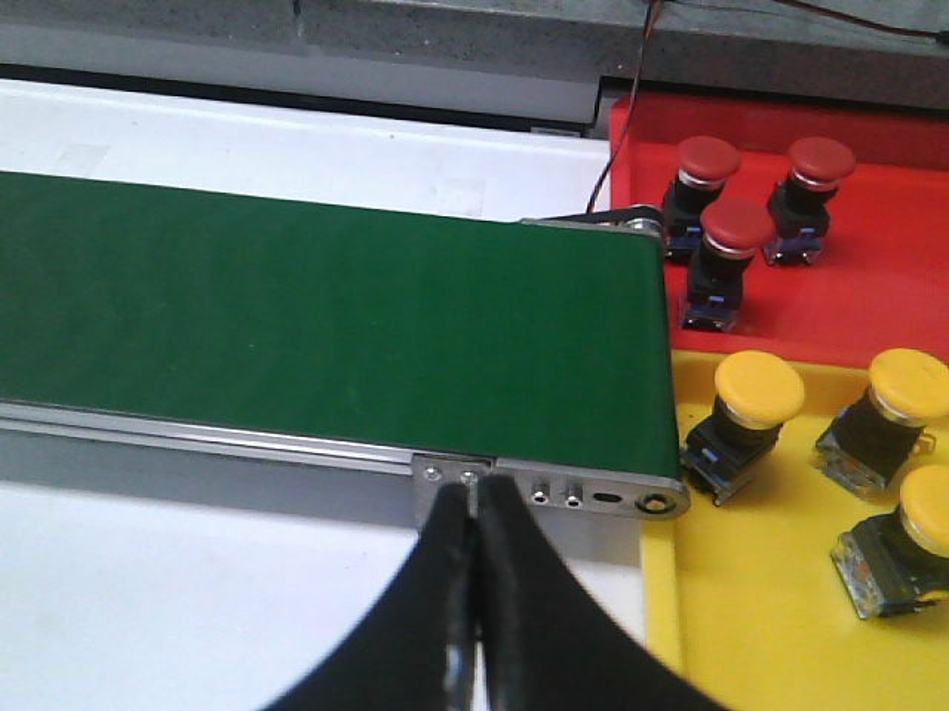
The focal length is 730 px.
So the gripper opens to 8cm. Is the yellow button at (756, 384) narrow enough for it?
Yes.
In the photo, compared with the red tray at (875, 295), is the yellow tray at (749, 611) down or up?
Down.
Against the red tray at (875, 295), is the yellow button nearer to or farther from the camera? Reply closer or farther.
Closer.
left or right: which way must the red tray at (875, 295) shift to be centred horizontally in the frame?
Left.
